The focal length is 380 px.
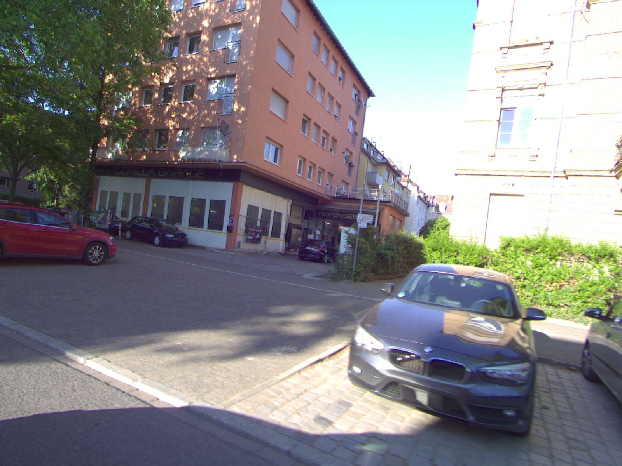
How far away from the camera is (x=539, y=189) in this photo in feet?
47.6

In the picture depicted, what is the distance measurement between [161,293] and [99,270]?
339cm

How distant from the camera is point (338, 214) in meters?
29.9

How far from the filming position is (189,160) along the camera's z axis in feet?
72.6

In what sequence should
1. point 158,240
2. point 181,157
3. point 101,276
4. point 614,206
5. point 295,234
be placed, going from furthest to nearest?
1. point 295,234
2. point 181,157
3. point 158,240
4. point 614,206
5. point 101,276

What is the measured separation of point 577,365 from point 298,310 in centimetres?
486

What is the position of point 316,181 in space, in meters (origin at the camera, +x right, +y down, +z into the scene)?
(0.36, -3.81, 29.60)

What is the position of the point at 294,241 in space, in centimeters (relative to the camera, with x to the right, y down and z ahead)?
(-139, 67, 3126)

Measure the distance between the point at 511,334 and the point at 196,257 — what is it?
1524 centimetres

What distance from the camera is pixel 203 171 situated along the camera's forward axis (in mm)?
21944

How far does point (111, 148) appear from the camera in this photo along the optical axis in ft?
80.0

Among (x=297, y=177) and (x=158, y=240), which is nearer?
(x=158, y=240)

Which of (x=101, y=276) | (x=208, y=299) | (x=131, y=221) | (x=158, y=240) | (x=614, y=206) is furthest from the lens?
(x=131, y=221)

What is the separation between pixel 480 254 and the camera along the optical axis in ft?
39.5

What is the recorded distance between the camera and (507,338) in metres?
3.71

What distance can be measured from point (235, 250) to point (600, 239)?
15.5 m

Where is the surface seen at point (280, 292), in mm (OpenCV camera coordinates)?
(-827, 1514, 10117)

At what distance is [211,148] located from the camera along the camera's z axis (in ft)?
72.8

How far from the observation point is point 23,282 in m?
7.60

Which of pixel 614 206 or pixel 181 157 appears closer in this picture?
pixel 614 206

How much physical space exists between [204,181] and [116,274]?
12.8 metres

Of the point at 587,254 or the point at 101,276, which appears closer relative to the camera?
the point at 101,276

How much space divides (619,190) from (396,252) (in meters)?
8.37
